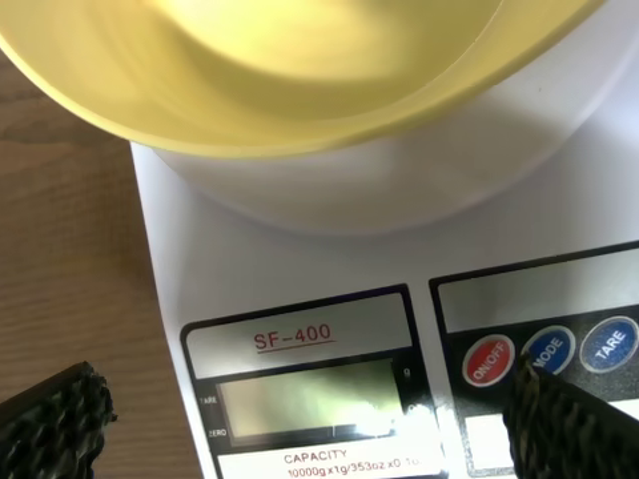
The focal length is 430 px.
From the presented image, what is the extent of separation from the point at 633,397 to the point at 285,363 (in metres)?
0.089

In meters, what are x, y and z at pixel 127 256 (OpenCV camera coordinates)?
(-0.070, 0.006, 0.155)

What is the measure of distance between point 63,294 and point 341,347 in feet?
0.365

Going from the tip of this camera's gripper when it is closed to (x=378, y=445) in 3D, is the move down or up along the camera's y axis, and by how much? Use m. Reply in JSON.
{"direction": "down", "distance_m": 0.024}

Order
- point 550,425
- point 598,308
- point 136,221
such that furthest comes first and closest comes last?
point 136,221
point 598,308
point 550,425

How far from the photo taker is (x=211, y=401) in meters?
0.128

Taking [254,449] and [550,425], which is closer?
[550,425]

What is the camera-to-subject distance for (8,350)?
165 mm

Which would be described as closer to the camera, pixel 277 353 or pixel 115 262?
pixel 277 353

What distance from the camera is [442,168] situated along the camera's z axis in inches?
3.87

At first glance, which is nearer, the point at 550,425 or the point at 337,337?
the point at 550,425

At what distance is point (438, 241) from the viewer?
4.44 inches

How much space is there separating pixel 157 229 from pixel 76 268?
0.055 metres

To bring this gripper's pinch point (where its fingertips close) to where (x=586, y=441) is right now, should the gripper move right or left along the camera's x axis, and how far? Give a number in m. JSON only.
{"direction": "right", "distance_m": 0.049}

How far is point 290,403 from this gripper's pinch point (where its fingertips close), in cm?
3.2

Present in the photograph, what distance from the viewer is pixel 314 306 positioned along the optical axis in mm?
120

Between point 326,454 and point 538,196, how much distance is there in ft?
0.298

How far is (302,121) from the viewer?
101 millimetres

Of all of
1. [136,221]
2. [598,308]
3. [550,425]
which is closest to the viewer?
[550,425]

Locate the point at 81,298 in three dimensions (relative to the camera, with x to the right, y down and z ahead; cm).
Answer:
(-8.9, 2.2, 15.9)

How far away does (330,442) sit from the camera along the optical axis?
4.87 inches

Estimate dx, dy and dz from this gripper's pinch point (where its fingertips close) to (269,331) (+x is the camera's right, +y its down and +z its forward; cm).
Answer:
(-1.1, -0.8, 2.7)

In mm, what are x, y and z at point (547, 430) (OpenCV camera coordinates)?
(45, 38, 85)

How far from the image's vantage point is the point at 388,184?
0.331ft

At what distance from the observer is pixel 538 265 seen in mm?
109

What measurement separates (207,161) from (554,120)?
0.081 m

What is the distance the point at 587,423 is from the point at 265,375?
8.0 centimetres
